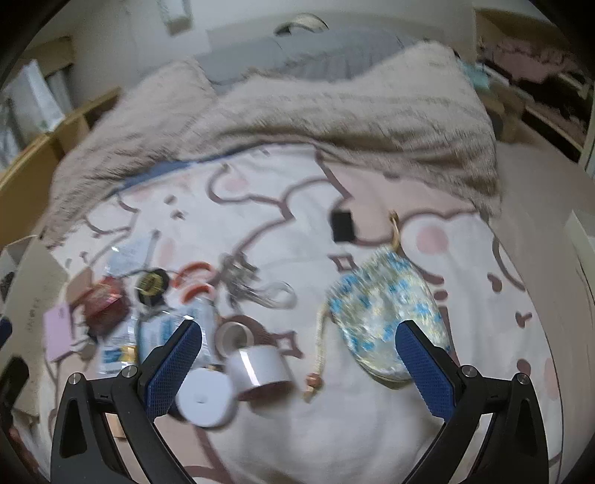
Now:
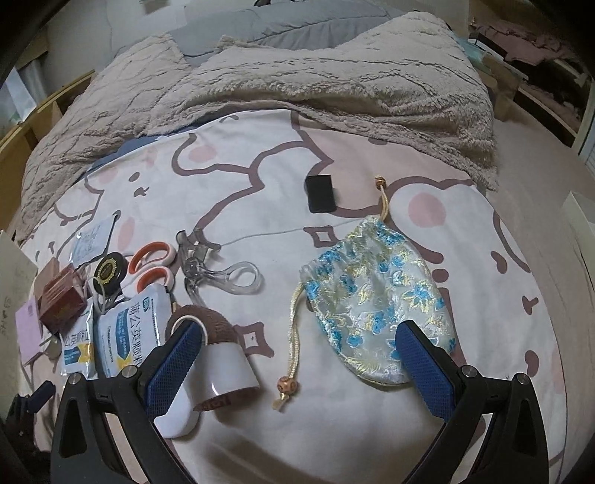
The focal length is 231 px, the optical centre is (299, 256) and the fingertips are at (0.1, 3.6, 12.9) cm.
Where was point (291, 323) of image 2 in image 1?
[318, 331]
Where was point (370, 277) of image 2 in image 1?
[382, 296]
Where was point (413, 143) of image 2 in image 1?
[423, 177]
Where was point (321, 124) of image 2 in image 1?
[342, 160]
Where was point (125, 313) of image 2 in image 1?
[169, 321]
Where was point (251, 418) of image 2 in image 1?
[283, 407]
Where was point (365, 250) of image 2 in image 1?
[378, 274]
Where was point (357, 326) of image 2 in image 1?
[370, 334]
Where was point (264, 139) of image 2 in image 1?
[292, 173]
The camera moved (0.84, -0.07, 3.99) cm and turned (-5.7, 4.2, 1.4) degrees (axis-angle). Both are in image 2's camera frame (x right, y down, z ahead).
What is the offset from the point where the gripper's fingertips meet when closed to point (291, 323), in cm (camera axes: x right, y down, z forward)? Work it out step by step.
Same point in image 1: (318, 331)
Lens distortion: too large to triangulate
Depth by eye ~ 14.1 cm
Right of the camera = (x - centre x) * depth / focal length = (291 - 299) * 14.1 / 231 = -0.5 cm
Down from the camera = (y - centre y) * depth / focal length = (323 - 256) * 14.1 / 231 = 4.1 cm
From the fingertips = (right, down, depth) - fingertips = (-0.5, 4.1, 14.1) - (0.1, 3.6, 12.9) = (-0.6, 0.5, 1.2) cm
Would closing now pinch that exact spot? maybe
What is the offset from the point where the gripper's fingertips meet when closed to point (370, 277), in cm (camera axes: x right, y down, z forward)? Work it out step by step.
Same point in image 1: (382, 296)
Lens distortion: small
Corrected for the turn = (382, 296) rotated by (5.7, -4.2, -1.4) degrees = (363, 270)
Parallax in x = 363 - 370 = -7 px, too small to triangulate
Depth by eye ~ 15.0 cm
Right of the camera ~ 4.8 cm
Down from the camera ~ 1.4 cm
From the fingertips = (right, down, depth) - fingertips = (4.8, 1.4, 15.0) - (0.1, 3.6, 12.9) = (4.7, -2.2, 2.1) cm
Would closing now pinch that exact spot? no
